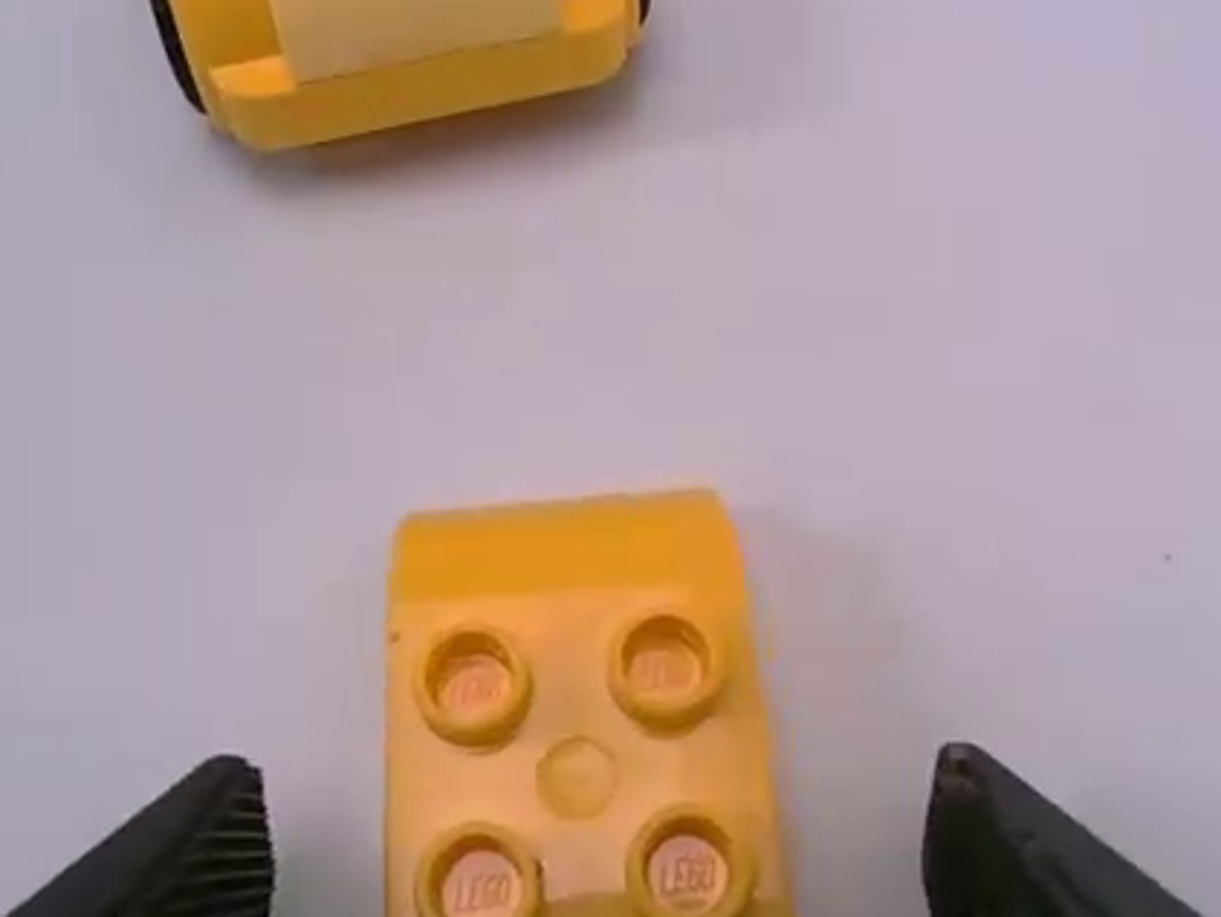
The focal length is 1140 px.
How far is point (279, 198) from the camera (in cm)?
14.9
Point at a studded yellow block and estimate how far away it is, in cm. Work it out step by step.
Position in the image: (591, 909)
Edges: (389, 786), (771, 786)
Span in the image = 771 - 389 = 382 px
Actual span ≈ 3.0 cm
Distance from the camera = focal length · actual span / span in the image = 1140 · 3.0 / 382 = 9.0 cm
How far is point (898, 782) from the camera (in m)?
0.111
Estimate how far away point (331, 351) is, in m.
0.137
